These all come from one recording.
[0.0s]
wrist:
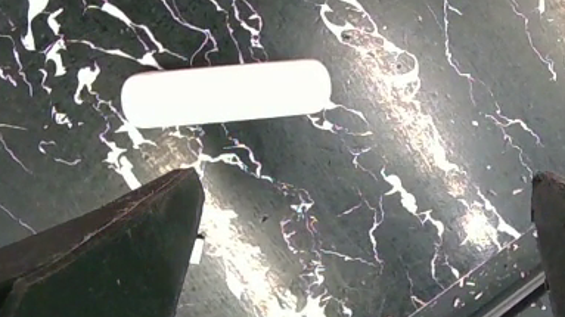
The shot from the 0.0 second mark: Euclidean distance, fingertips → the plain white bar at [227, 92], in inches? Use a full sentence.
Distance from the claw tips to the plain white bar at [227, 92] is estimated at 6 inches.

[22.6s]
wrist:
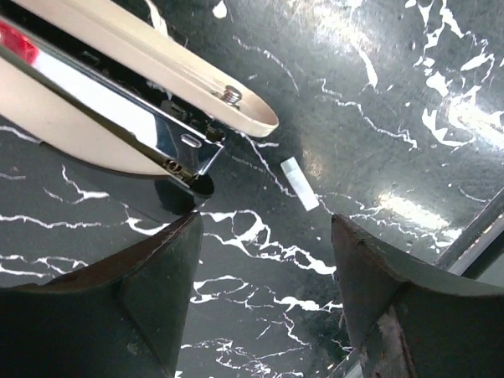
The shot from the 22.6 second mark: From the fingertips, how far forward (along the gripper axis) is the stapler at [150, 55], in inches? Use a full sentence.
Moving straight along its axis, the tool tip reaches the level of the stapler at [150, 55] after 1 inch.

